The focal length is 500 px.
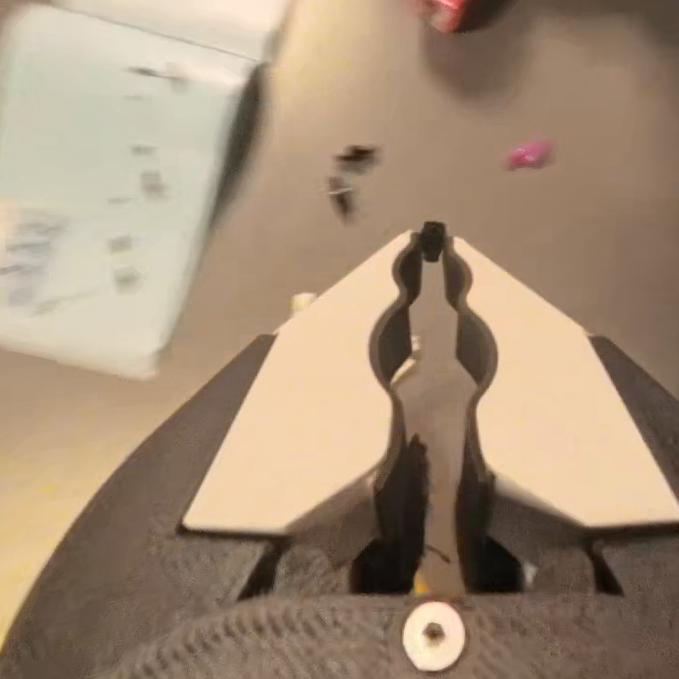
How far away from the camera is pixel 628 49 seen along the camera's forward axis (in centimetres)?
28.2

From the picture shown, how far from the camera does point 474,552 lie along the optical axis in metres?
0.27

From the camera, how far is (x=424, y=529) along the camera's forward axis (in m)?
0.28

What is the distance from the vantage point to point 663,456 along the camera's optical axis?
6.7 centimetres

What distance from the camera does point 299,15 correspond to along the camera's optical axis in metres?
0.31

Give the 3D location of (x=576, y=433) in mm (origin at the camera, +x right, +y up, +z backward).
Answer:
(36, -14, -72)

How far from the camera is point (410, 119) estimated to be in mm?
297

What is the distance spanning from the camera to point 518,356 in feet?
0.29

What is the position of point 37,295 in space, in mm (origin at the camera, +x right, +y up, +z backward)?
(-157, 27, -313)

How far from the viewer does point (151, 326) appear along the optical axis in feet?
1.00

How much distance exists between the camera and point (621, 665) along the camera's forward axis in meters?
0.05

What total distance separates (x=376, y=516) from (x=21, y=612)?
0.04 m

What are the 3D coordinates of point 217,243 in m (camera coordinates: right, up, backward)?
(-0.065, 0.057, -0.305)

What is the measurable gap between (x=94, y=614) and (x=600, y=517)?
0.196 ft
